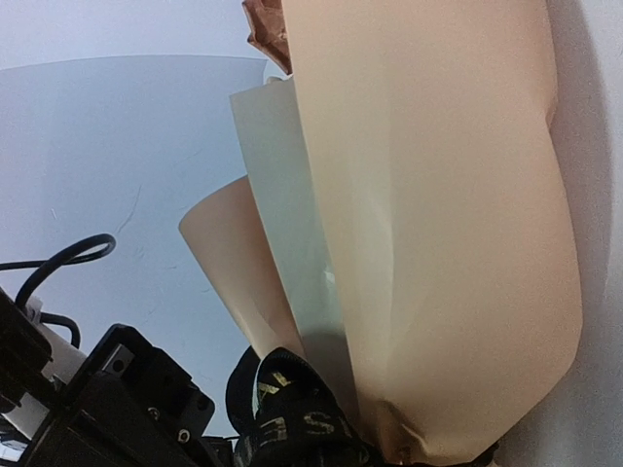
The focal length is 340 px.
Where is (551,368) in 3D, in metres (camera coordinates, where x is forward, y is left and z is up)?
(0.062, -0.060, -0.033)

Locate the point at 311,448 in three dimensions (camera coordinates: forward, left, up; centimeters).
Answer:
(6.1, -0.1, -4.5)

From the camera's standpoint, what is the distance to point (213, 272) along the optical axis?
0.101 metres

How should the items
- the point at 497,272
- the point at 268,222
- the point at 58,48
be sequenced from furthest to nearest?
the point at 58,48 > the point at 268,222 > the point at 497,272

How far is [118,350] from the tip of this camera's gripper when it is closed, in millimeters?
100

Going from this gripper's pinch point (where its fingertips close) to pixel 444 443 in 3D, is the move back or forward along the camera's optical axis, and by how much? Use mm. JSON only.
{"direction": "back", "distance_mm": 26}

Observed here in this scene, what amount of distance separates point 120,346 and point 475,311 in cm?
14.9

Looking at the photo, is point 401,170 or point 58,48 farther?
point 58,48

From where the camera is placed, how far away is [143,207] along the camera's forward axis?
62.3 centimetres

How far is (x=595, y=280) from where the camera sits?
68mm

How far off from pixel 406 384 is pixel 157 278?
636 millimetres

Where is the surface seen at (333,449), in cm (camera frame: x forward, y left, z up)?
(6.2, -0.6, -4.6)

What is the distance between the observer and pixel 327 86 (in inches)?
2.56

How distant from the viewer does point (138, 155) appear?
62.9 centimetres

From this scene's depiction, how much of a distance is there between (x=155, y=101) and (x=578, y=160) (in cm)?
75.5

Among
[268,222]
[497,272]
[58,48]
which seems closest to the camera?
[497,272]

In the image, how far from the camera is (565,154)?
0.251 feet

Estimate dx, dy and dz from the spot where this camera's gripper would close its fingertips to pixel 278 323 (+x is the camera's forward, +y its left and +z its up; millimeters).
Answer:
(3, 10, 25)

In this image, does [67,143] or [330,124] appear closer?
[330,124]

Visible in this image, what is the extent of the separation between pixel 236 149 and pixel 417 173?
26.39 inches

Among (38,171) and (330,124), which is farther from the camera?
(38,171)

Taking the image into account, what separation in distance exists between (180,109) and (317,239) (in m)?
0.698

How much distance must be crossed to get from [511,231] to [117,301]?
0.688 metres

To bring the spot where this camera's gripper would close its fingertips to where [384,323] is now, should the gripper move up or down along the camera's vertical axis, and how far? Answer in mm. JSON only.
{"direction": "up", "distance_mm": 32}

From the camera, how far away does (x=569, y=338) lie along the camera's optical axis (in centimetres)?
6.1

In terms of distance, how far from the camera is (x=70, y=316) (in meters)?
0.557

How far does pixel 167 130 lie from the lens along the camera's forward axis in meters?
0.652
